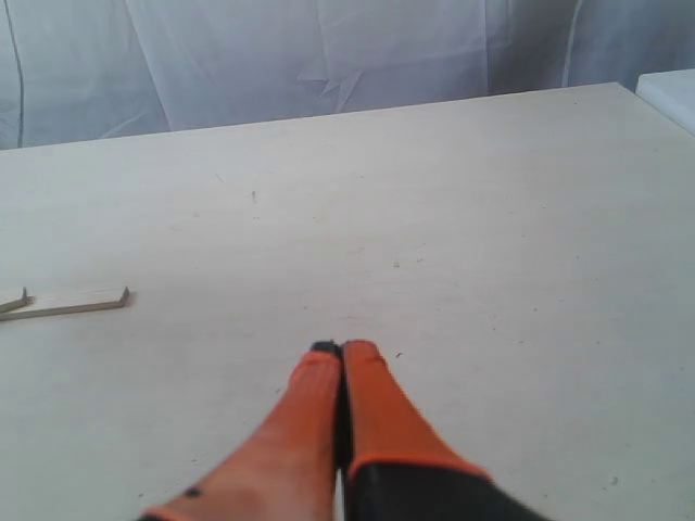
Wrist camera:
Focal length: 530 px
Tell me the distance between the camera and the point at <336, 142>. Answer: 0.601 metres.
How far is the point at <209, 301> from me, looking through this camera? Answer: 0.404 metres.
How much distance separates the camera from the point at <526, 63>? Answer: 0.726 metres.
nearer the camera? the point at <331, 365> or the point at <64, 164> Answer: The point at <331, 365>.
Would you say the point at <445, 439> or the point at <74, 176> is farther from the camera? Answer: The point at <74, 176>.
